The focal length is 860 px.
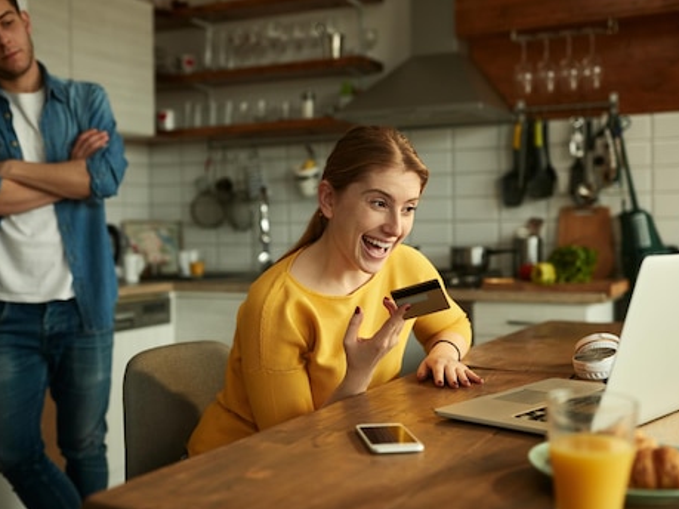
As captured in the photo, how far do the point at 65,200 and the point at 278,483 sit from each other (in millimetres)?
1672

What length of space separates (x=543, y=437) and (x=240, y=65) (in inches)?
134

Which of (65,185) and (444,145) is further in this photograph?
(444,145)

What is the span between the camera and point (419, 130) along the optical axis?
3.86 m

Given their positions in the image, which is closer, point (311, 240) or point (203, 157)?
point (311, 240)

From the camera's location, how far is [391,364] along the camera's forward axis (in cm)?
162

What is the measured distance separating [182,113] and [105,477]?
2.41 meters

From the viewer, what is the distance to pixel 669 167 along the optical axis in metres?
3.43

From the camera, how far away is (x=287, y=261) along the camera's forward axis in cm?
151

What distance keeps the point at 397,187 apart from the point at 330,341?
0.28 m

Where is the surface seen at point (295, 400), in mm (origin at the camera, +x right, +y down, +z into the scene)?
(-70, 228, 1353)

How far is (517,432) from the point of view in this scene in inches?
43.0

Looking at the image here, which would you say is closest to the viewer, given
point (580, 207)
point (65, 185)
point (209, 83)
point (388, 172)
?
point (388, 172)

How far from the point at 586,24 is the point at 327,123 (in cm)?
115

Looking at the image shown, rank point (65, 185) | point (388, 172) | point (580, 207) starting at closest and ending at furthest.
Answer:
point (388, 172) < point (65, 185) < point (580, 207)

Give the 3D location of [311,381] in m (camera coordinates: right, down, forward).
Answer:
(-0.05, 0.21, 1.45)

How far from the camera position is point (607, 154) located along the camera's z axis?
348cm

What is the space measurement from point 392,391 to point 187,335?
240 cm

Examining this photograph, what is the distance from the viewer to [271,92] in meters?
4.20

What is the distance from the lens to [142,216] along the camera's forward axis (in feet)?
14.5

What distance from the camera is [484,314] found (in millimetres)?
3159

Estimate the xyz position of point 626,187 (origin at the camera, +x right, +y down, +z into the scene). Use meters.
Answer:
(1.16, -0.27, 3.50)

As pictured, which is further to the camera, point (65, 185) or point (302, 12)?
point (302, 12)
